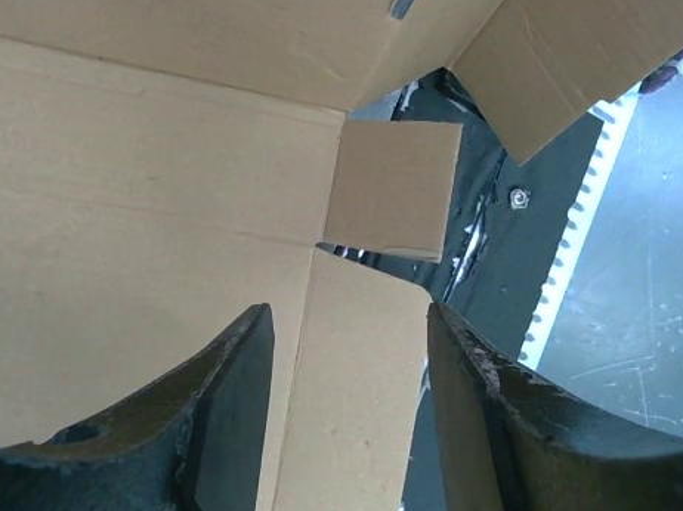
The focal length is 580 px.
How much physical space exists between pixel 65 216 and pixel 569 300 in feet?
0.831

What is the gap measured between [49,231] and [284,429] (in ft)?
0.439

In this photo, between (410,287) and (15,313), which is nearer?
(15,313)

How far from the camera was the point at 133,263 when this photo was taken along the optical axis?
246 millimetres

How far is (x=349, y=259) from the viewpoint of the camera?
276mm

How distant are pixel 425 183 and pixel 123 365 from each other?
148mm

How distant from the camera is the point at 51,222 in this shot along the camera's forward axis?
0.235 m

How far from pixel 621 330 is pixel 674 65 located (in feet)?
0.516

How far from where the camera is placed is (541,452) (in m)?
0.063

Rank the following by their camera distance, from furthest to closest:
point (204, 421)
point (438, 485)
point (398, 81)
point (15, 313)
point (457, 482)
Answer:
1. point (438, 485)
2. point (398, 81)
3. point (15, 313)
4. point (457, 482)
5. point (204, 421)

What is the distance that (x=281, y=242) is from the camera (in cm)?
26.5

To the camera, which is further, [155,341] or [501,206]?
[501,206]

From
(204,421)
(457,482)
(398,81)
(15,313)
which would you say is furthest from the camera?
(398,81)

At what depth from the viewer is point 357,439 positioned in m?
0.280

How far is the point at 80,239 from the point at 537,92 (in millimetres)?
209

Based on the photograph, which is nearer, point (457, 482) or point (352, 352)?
point (457, 482)

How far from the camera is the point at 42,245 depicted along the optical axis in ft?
0.769

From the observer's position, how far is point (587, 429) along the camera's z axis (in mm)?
73

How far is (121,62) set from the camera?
0.239 meters

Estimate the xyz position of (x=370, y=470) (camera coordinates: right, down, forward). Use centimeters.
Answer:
(1.4, 10.5, 28.3)

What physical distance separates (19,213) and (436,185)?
0.548 ft

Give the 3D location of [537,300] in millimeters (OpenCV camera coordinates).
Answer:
(104, 24, 306)

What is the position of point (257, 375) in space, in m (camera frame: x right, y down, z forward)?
(-0.019, 0.027, 0.129)
